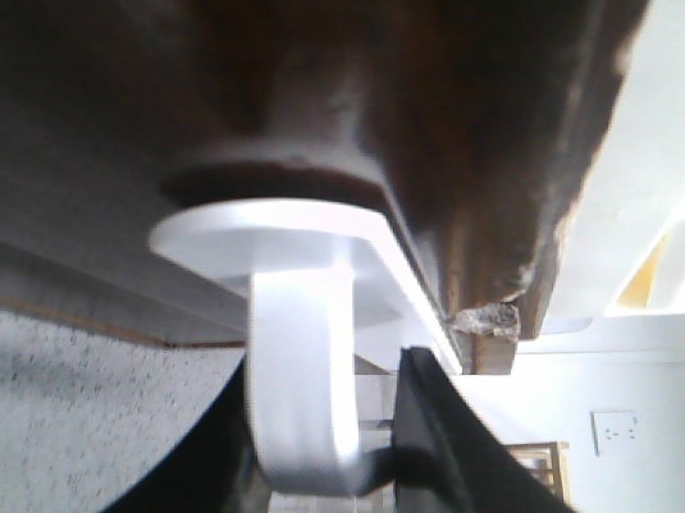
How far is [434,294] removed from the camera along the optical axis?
134 mm

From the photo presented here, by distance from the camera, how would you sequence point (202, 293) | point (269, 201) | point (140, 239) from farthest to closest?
point (202, 293) → point (140, 239) → point (269, 201)

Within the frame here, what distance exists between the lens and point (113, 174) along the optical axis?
0.221 feet

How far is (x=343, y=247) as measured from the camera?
7.8cm

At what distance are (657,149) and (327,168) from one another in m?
0.085

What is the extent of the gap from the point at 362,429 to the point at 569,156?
0.062 m

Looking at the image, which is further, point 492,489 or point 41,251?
point 41,251

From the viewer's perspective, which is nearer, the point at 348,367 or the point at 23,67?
the point at 23,67

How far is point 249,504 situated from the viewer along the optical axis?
83 millimetres

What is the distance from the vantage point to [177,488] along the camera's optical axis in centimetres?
7.3

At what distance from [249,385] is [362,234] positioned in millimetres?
27

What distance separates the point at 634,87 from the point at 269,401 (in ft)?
0.233

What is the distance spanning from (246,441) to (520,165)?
0.049 m

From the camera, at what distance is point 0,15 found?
44 millimetres

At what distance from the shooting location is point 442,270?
116 millimetres

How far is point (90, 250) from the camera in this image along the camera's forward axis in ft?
0.314

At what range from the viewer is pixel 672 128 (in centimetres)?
11.3

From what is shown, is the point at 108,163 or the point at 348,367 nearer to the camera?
the point at 108,163

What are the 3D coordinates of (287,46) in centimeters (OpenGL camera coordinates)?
(-0.4, 1.6, -4.8)

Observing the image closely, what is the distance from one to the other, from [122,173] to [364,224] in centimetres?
2.7

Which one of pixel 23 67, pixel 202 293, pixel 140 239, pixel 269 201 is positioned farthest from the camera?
pixel 202 293

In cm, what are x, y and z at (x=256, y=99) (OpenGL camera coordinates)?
(-0.7, 1.4, -5.4)

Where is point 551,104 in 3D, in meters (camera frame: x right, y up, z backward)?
(0.021, 0.015, -0.062)
